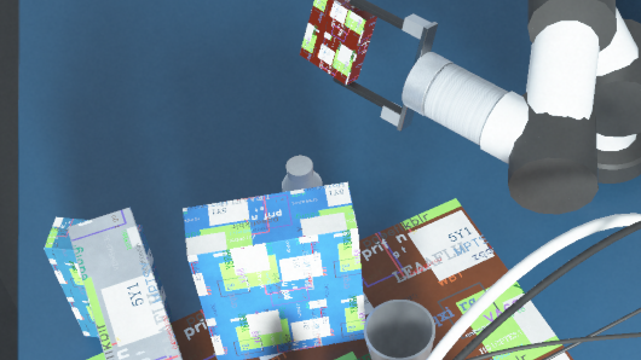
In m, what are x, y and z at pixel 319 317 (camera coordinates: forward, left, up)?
(1.189, 0.001, -0.146)

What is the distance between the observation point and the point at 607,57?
1.224 metres

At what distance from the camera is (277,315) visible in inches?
46.27

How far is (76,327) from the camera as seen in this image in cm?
127.7

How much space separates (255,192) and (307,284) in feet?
0.881

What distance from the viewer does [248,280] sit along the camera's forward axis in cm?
111.9

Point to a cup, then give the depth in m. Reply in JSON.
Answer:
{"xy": [398, 340], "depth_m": 1.200}

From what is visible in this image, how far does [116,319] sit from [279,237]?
203 mm

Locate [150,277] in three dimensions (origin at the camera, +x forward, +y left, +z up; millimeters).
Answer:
(962, 144, -83)

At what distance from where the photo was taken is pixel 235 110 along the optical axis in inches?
58.03

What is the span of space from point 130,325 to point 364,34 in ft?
1.613

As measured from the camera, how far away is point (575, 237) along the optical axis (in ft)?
3.329

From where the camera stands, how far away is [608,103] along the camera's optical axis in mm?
1254

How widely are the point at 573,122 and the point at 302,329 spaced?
363 millimetres

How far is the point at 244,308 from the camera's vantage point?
1.156m
